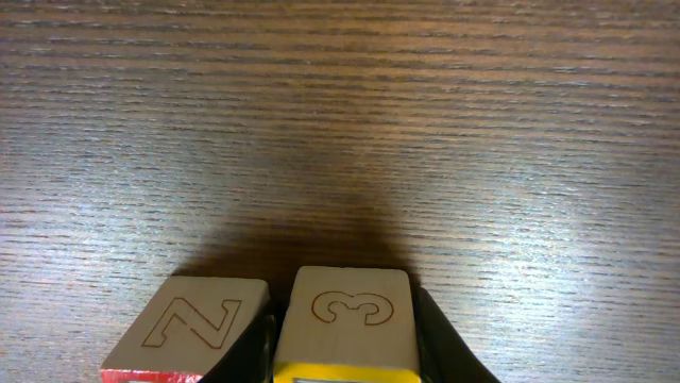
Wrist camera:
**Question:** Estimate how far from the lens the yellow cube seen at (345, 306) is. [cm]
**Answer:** 8

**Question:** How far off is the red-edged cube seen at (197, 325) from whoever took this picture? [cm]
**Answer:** 8

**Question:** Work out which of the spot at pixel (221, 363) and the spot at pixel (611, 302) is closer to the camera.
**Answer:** spot at pixel (221, 363)

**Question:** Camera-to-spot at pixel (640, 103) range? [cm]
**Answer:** 7

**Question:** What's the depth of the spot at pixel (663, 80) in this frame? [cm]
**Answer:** 7

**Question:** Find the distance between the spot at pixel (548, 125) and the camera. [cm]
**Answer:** 7

